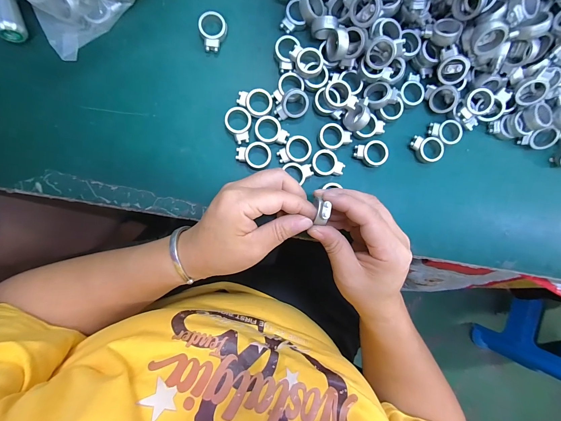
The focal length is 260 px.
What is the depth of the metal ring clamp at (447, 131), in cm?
27.8
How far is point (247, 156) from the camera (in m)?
0.256
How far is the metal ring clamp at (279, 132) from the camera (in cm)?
26.1
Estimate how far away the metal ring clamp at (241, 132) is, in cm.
26.0
